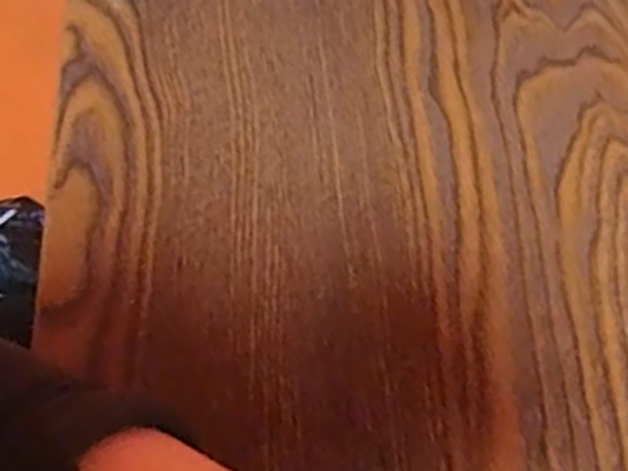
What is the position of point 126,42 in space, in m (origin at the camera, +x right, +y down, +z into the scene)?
(-0.086, -0.089, 0.393)

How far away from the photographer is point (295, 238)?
0.337m

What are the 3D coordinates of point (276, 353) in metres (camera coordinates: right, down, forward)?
(-0.014, 0.043, 0.309)

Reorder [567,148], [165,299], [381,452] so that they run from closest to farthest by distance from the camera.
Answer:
1. [381,452]
2. [165,299]
3. [567,148]

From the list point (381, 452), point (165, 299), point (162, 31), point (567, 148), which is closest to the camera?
point (381, 452)

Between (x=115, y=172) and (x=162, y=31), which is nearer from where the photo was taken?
(x=115, y=172)

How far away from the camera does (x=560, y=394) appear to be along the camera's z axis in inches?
11.79

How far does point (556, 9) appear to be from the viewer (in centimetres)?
39.4

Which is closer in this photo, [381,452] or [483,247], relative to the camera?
[381,452]

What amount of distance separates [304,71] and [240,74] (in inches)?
1.11

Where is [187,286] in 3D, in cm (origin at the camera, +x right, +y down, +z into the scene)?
(-4.8, 1.9, 32.4)

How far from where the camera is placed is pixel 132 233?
334 mm

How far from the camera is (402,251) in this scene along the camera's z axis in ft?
1.086

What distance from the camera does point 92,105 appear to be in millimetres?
374

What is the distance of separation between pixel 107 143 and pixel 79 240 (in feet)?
0.165

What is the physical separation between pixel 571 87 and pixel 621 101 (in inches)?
0.88

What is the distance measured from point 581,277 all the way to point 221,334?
0.459 ft

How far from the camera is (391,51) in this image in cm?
38.1

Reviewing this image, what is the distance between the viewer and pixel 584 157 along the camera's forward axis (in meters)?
0.351

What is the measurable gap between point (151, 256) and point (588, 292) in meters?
0.169

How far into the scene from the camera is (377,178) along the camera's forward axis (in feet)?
1.142

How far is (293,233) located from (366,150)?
5.0cm
